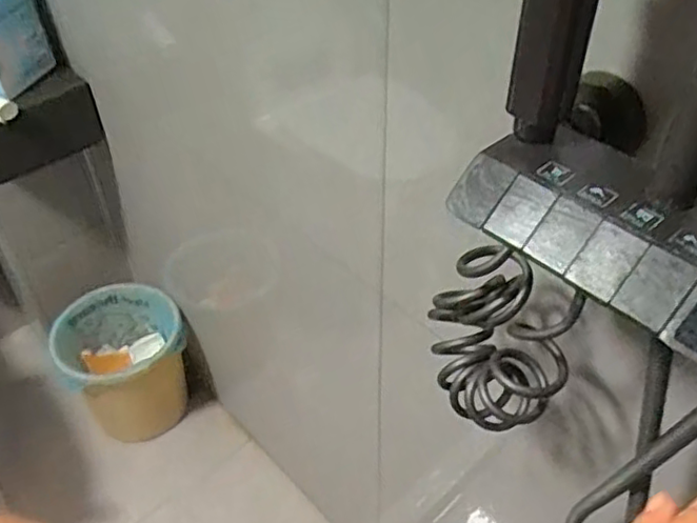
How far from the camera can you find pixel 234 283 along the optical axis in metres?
1.57

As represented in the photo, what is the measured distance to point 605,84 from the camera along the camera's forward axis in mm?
404

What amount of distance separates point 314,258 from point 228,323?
25.4 centimetres

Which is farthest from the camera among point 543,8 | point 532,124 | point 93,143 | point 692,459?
point 93,143

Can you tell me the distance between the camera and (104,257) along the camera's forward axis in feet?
5.04

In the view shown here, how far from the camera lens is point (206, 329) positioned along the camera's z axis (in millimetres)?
1550

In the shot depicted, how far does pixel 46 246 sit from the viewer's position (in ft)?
4.80

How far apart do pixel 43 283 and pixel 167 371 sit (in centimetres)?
35.1

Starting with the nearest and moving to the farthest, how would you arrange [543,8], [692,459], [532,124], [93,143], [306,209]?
[543,8]
[532,124]
[692,459]
[93,143]
[306,209]

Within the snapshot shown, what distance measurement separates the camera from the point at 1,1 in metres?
0.97

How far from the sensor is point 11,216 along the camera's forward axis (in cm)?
137.3

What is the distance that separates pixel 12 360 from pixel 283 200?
31.36 inches

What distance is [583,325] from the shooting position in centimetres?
54.3

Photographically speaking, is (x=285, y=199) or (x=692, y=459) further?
(x=285, y=199)

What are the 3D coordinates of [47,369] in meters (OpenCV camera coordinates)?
(-0.753, 0.272, 1.663)

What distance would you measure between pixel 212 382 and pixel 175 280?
0.846ft

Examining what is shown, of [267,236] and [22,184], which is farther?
[267,236]

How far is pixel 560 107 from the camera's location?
37.0cm

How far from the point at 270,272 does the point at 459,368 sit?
1.03 m

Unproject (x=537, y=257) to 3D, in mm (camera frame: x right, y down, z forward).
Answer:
(98, -2, 344)

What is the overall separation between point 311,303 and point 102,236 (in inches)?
19.24

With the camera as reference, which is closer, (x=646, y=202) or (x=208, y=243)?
(x=646, y=202)

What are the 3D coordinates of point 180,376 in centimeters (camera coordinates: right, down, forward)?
(-39.3, 26.8, 155.3)
